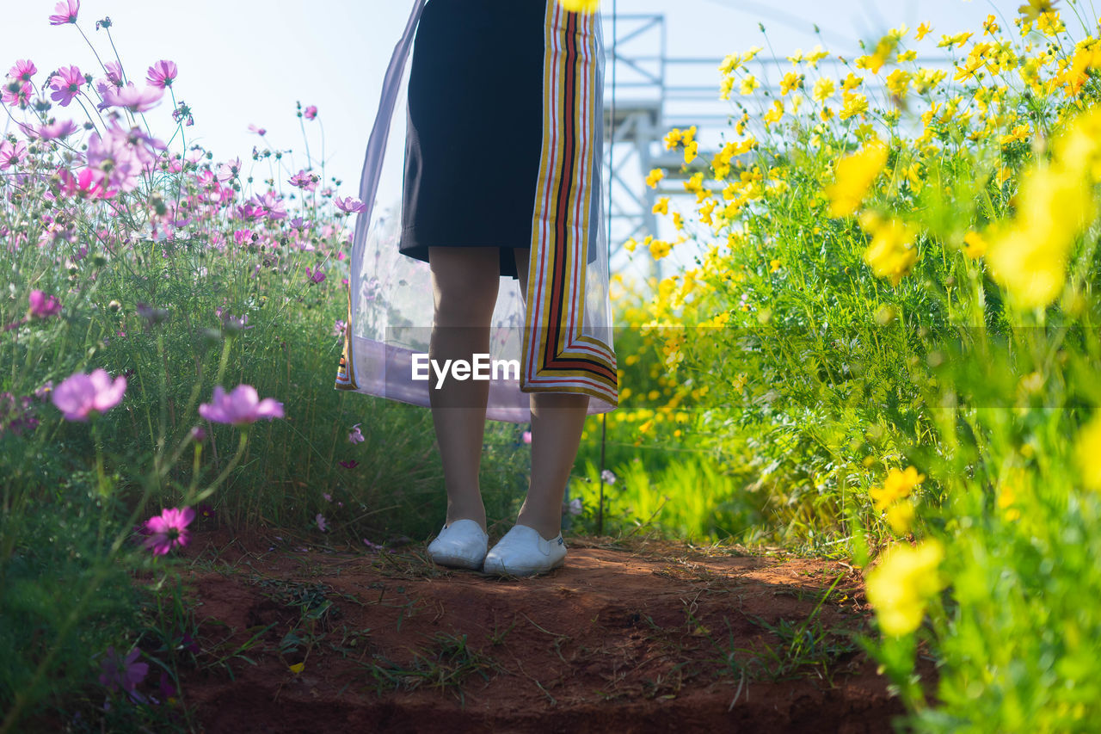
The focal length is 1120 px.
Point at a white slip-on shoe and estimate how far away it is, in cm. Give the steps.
Location: (524, 553)
Edges: (486, 558), (565, 548)
Size in the image = sqrt((565 - 486)**2 + (558 - 548)**2) = 80 px
Physical size ~ 13.5 cm
Depth = focal length * physical size / size in the image = 1120 * 13.5 / 80 = 189.0 cm
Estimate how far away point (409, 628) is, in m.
1.655
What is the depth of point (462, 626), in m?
1.664
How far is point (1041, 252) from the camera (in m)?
1.029
